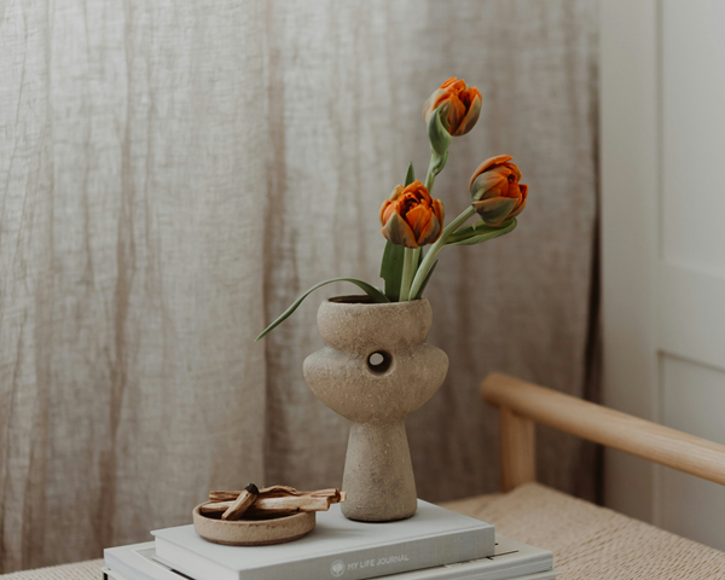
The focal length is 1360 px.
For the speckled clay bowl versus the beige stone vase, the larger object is the beige stone vase.
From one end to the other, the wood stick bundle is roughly 12.3 cm.
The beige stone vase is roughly 10.8 cm across.
